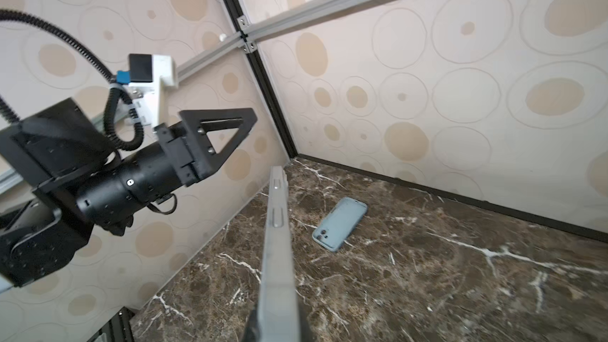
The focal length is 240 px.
Q: Check whether the width of the phone at <338, 224> is under 14 centimeters.
Options: Yes | No
A: Yes
Q: What's the overall length of the phone at <338, 224>?
Options: 21.6 centimeters | 10.2 centimeters | 31.4 centimeters | 14.8 centimeters
A: 14.8 centimeters
Q: How far away from the viewer does the phone at <338, 224> sit?
Options: 97.4 centimeters | 60.0 centimeters | 256.5 centimeters | 158.1 centimeters
A: 60.0 centimeters
